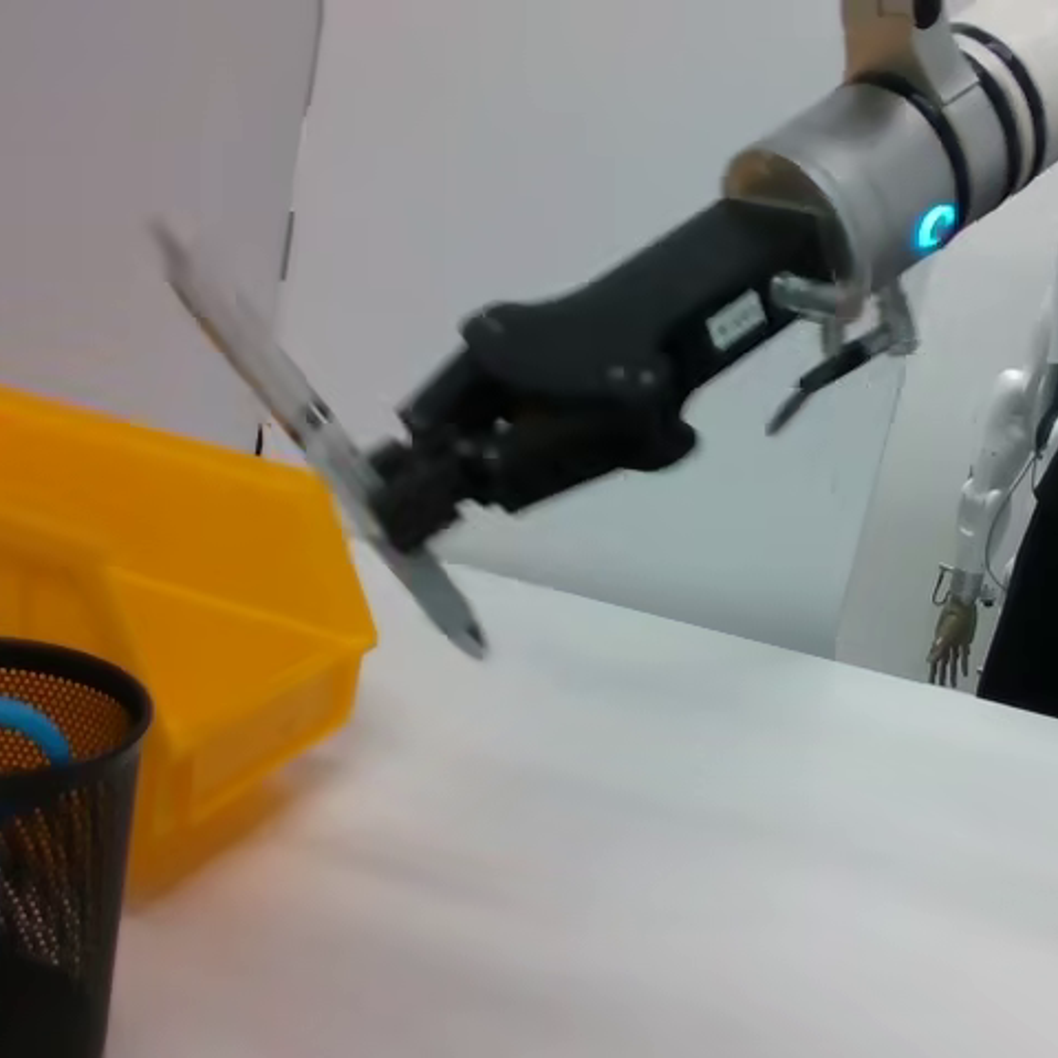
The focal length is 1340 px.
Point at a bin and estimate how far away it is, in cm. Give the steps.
Position in the image: (199, 605)
Edge pixels: (74, 406), (284, 796)
Size in pixels = √((284 - 74)² + (796 - 406)²) = 443 px
Actual size ≈ 17.8 cm
Depth = focal length · actual size / size in pixels = 1340 · 17.8 / 443 = 53.8 cm
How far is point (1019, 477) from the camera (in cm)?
225.8
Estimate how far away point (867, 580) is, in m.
2.49
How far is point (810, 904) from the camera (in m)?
0.53
